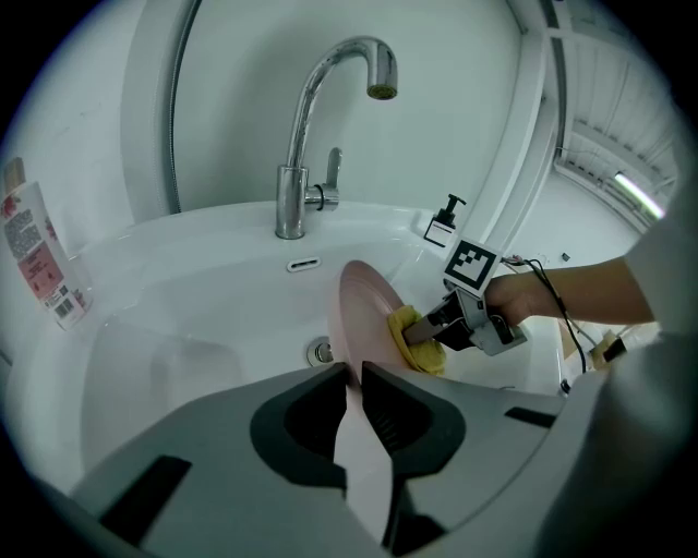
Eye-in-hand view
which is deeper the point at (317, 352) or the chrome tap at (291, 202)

Of the point at (317, 352) and the chrome tap at (291, 202), the camera is farther from the point at (317, 352).

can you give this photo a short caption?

a dish being cleaned over a white sink with two hand-held grippers.

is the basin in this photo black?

no, it's white.

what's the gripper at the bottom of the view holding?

it's holding the edge of a pink plate.

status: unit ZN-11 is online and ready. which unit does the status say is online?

the status says unit ZN-11 is online.

